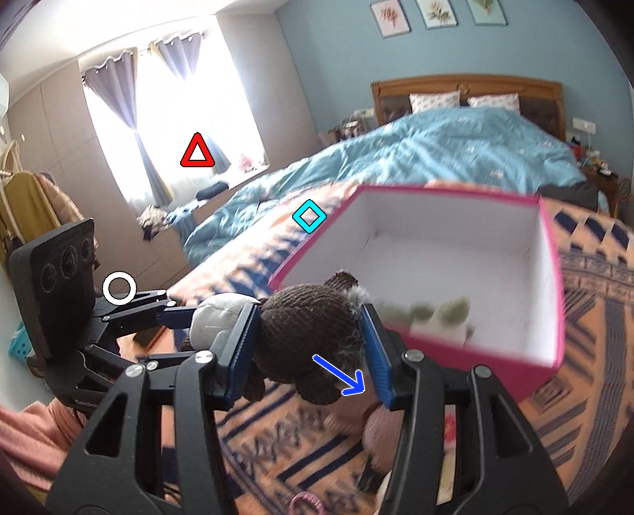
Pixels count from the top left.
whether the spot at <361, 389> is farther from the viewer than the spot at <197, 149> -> nope
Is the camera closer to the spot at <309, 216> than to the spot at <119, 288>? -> yep
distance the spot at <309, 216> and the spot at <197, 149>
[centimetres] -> ~209.4 centimeters
